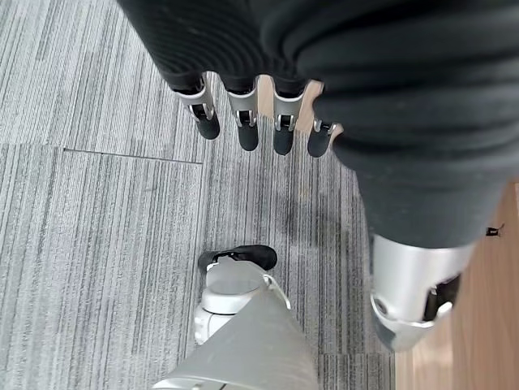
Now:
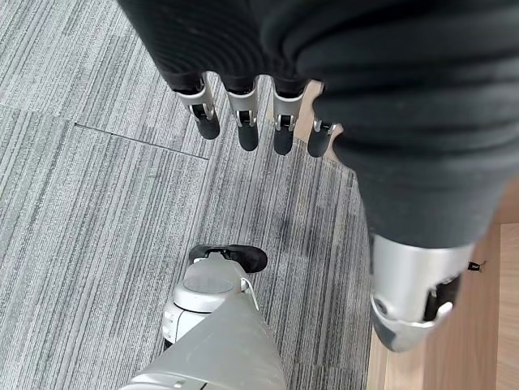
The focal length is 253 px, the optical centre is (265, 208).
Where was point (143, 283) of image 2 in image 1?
[157, 298]
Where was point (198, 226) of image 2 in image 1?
[202, 232]
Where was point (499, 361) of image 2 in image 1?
out of view
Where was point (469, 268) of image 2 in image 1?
[488, 235]
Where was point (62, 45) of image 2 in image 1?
[37, 71]
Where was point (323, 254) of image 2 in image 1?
[333, 242]
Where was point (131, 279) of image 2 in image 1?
[145, 295]
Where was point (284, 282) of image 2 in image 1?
[297, 275]
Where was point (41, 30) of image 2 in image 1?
[15, 59]
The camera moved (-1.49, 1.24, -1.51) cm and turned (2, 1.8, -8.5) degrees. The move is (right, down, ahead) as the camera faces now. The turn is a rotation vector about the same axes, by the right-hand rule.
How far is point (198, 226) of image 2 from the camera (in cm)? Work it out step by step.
In image 1: (202, 232)
Lens distortion: small
Corrected for the turn = (202, 232) rotated by (-2, -1.8, 8.5) degrees = (190, 231)
Shift in x = 190 − 198 = -8 px, too small to triangulate
Depth by eye ≈ 60.6 cm
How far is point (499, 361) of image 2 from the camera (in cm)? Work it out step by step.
In image 1: out of view, so can't triangulate
Depth by eye ≈ 63.8 cm
